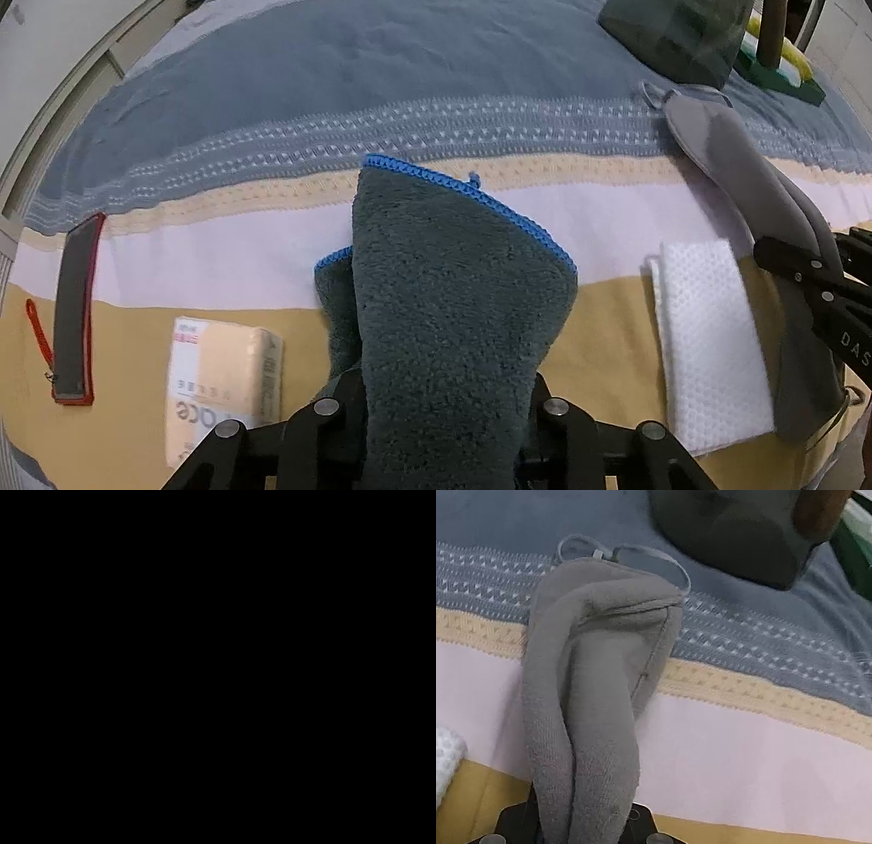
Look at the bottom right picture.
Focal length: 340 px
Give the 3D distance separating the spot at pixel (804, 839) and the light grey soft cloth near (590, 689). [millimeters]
116
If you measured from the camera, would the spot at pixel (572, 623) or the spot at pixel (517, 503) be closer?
spot at pixel (572, 623)
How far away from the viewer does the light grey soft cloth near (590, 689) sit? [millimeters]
101
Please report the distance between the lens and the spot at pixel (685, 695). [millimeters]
152
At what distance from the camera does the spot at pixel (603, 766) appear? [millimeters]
86
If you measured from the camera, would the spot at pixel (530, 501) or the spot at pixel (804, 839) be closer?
spot at pixel (804, 839)
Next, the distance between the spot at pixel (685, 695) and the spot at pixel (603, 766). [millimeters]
73
